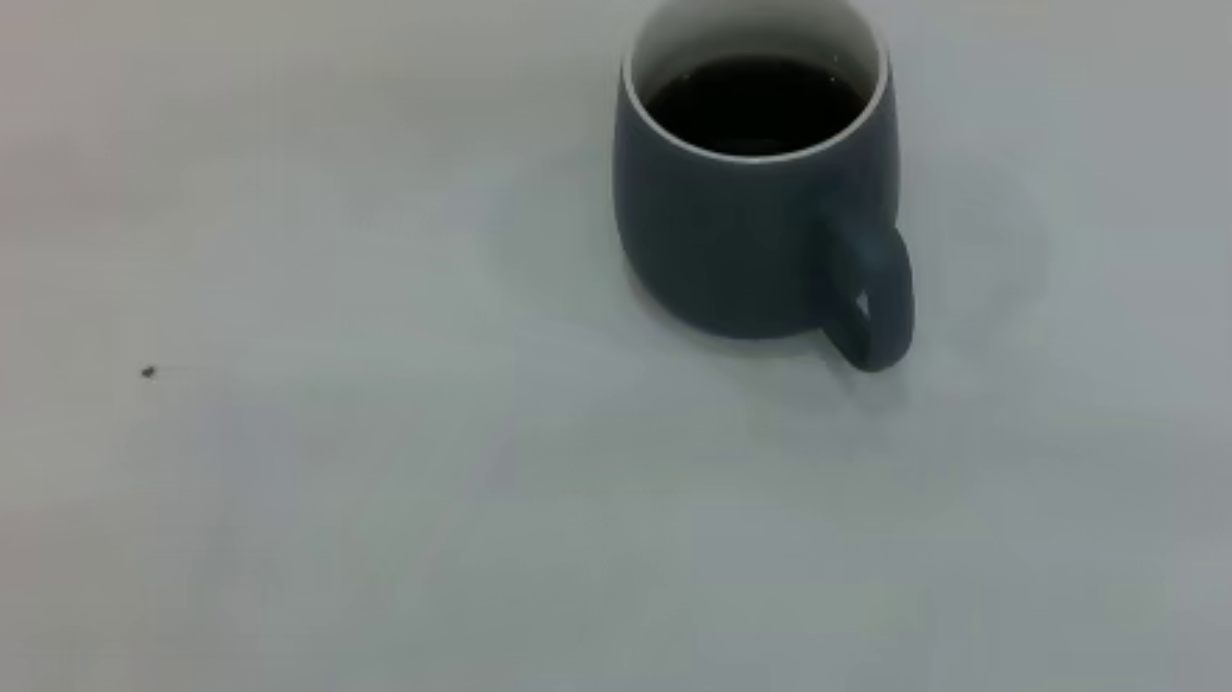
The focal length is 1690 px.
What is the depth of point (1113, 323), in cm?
57.8
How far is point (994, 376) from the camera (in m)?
0.57
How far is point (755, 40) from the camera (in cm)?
56.9
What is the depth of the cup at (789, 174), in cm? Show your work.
Physical span ≈ 8.9 cm
Edges: (616, 191), (896, 164)
Span in pixels = √((896 − 616)² + (191 − 164)²) = 281 px
Depth = focal length × physical span ÷ span in pixels = 1690 × 8.9 ÷ 281 = 53.5 cm
